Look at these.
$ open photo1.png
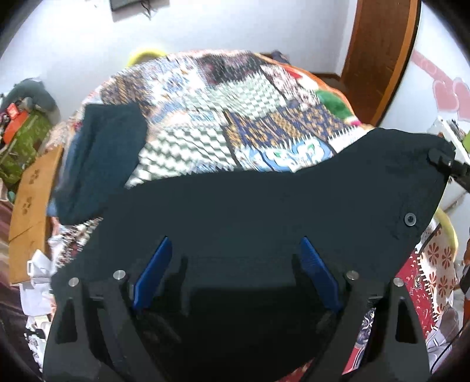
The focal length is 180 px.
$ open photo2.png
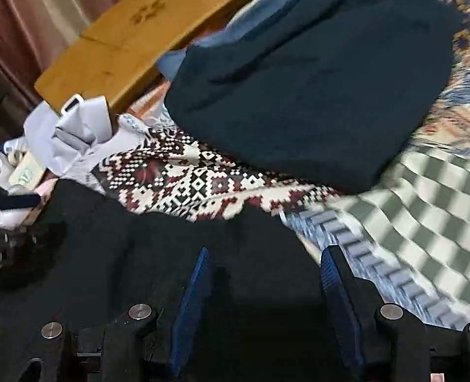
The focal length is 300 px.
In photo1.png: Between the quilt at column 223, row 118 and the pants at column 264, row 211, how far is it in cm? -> 24.1
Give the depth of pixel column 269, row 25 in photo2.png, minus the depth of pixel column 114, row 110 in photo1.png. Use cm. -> -6.5
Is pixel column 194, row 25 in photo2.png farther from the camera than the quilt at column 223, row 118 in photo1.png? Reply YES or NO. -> YES.
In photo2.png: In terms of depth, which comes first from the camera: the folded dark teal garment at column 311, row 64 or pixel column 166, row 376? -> pixel column 166, row 376
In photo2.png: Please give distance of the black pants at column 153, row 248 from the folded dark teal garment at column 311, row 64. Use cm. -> 22.2
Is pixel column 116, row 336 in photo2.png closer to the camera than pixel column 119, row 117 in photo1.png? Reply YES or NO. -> YES.
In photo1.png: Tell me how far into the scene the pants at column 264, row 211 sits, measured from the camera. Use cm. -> 16.0
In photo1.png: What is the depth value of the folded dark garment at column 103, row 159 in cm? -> 31.4
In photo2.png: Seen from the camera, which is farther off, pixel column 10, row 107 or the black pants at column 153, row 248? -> pixel column 10, row 107
